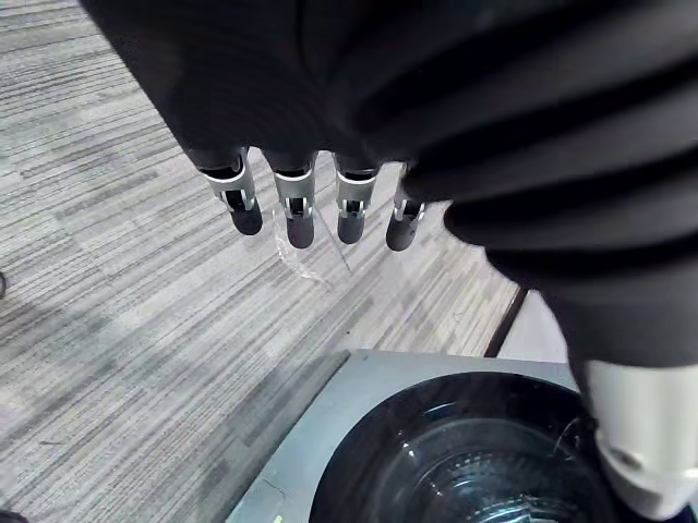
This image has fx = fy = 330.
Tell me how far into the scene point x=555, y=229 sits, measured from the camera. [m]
0.067 m.
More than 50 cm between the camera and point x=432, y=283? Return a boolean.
True
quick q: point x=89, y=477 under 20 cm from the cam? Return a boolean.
False
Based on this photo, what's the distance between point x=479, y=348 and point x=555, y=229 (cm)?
121.6 cm.
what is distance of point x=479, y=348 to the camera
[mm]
1182 mm.
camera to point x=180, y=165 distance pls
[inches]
22.0 in.
